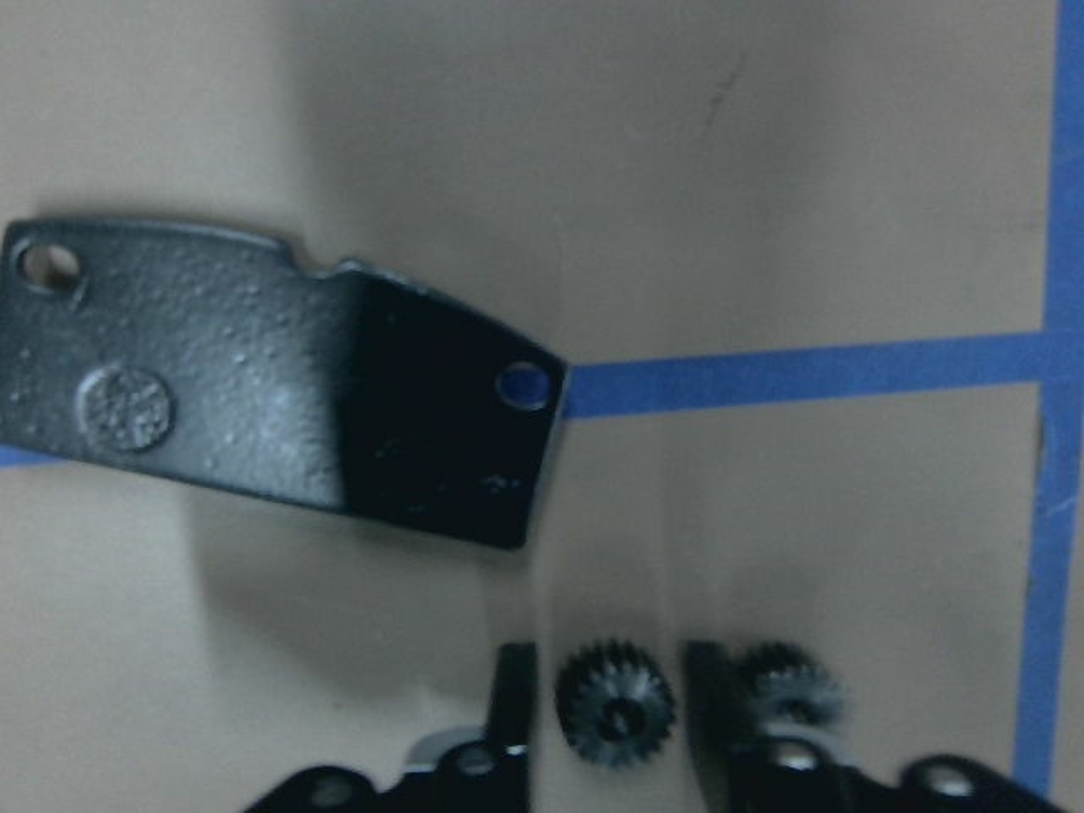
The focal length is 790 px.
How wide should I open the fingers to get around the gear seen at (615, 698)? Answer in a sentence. A gripper closing on the gear seen at (615, 698) needs an opening of about 2.2 centimetres.
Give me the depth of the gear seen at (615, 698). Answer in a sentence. From the viewpoint of this photo, the gear seen at (615, 698) is 15.2 centimetres away.
